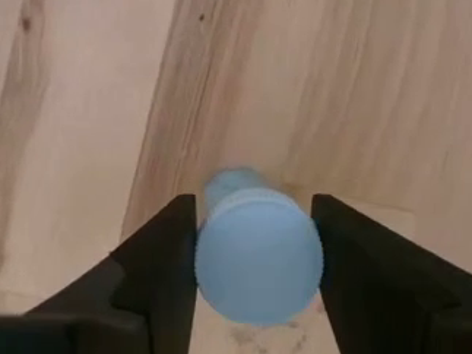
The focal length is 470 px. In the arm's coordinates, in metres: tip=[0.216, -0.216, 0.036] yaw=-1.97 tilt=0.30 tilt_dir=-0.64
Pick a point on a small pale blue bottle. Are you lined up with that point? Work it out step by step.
Small pale blue bottle: pixel (259, 261)
Where the gripper would land: (251, 216)
Offset right in the picture ≈ 0.000 m
Offset up in the picture ≈ -0.007 m
Picture right, in the arm's axes = (cos(yaw), sin(yaw)) = (cos(-1.97), sin(-1.97)) = (-0.389, -0.921)
Picture up, in the arm's axes = (-sin(yaw), cos(yaw)) = (0.921, -0.389)
Move = offset right × picture right + offset up × picture up = 0.000 × (-0.389, -0.921) + (-0.007) × (0.921, -0.389) = (-0.006, 0.003) m
Target = tip + move = (0.216, -0.216) + (-0.006, 0.003) = (0.210, -0.213) m
Distance to move = √((-0.006)² + 0.003²) = 0.007 m
Lined up (within 0.02 m)? 0.007 < 0.02, so yes
